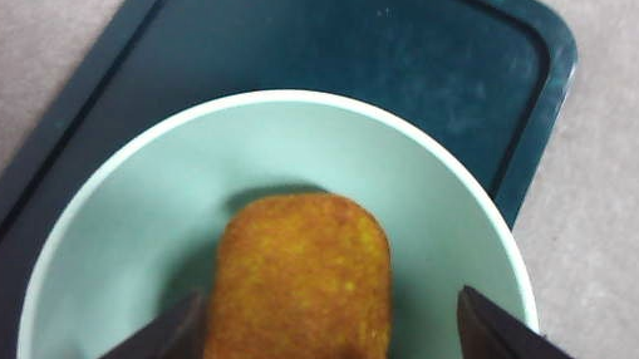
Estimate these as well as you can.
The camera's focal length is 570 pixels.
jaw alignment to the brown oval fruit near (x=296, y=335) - 1.1 centimeters left, then 2.0 centimeters down
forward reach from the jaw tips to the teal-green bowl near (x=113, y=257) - 3.3 centimeters
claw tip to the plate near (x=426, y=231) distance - 5.2 centimeters
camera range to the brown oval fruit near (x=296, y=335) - 14.5 centimeters
